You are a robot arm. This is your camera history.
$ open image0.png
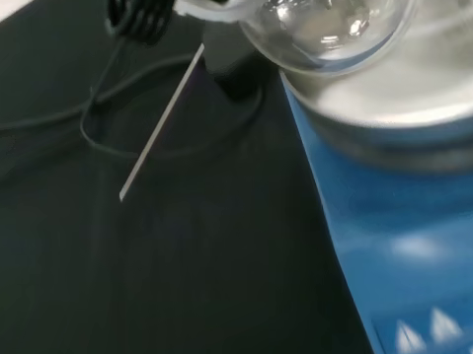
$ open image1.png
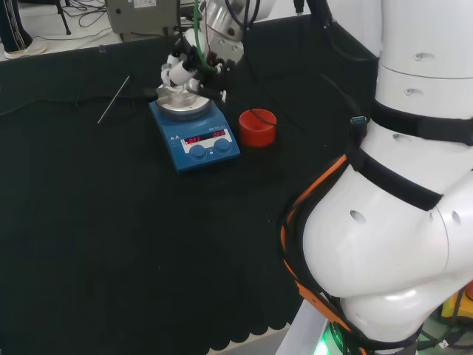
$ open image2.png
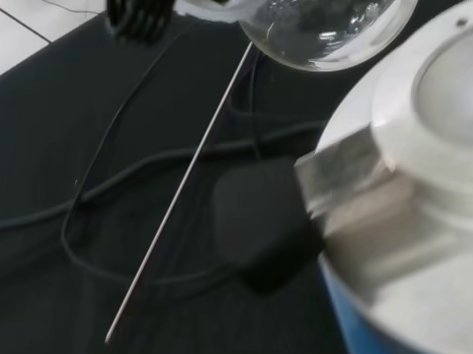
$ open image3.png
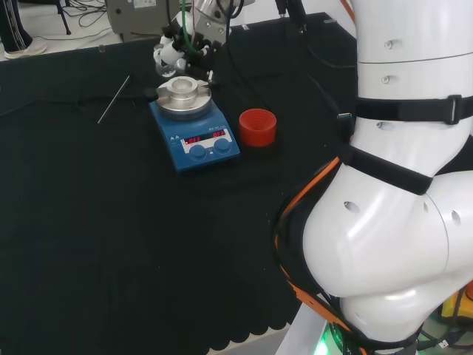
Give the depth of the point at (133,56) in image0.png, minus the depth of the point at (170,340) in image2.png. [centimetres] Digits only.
20.7
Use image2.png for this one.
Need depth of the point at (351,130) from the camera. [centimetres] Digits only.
22.0
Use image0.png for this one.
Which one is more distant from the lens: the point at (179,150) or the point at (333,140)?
point at (179,150)
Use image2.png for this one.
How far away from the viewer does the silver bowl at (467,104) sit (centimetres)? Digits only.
18.0
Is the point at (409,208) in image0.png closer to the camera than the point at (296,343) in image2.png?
yes
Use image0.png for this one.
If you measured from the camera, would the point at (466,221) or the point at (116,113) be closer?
point at (466,221)
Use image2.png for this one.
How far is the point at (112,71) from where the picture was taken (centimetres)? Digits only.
57.7
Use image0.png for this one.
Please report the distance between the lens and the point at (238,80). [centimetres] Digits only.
24.6
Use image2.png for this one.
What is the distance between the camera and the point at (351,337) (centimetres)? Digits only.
22.1
